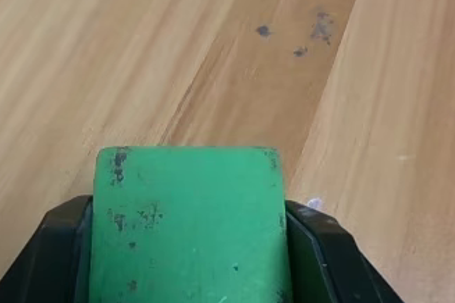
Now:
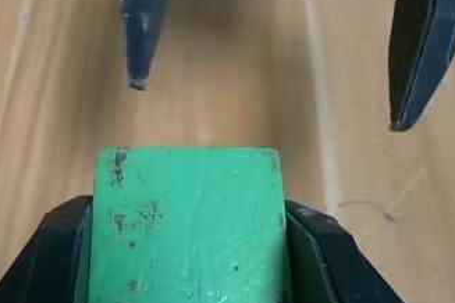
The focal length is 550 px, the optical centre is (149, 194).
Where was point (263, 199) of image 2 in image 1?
moved
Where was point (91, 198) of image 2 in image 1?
on the gripper
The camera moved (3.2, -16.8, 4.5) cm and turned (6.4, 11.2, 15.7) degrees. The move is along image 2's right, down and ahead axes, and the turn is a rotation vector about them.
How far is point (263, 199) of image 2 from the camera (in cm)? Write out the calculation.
In image 1: it moved, so can't triangulate
Depth by eye: about 11.1 cm
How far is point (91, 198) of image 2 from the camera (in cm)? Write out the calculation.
In image 1: it moves with the camera, so can't triangulate
Depth by eye: about 11.5 cm
